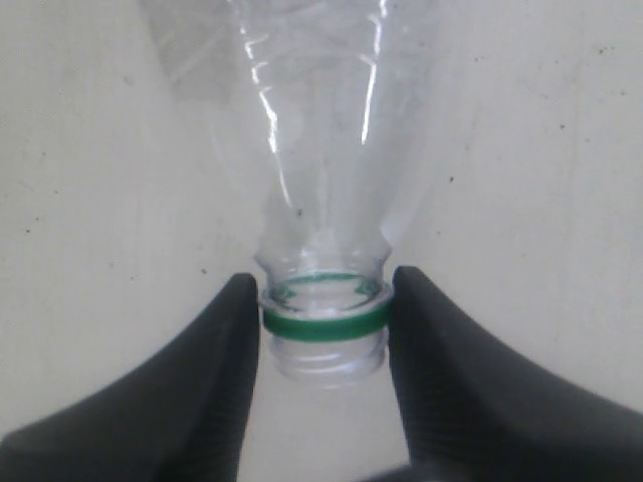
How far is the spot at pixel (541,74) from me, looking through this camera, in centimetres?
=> 11.6 cm.
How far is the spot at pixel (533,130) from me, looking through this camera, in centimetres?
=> 11.9 cm.
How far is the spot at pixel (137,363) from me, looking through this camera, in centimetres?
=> 16.0 cm.
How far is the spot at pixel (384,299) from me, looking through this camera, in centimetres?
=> 11.4 cm.
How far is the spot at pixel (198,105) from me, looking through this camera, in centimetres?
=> 13.7 cm.
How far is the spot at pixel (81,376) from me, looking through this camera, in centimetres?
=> 16.6 cm.
